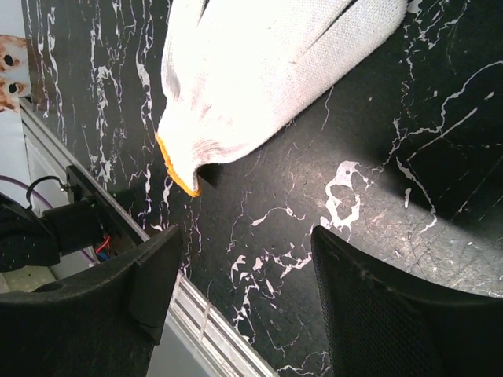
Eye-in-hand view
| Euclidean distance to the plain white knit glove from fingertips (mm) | 114 |
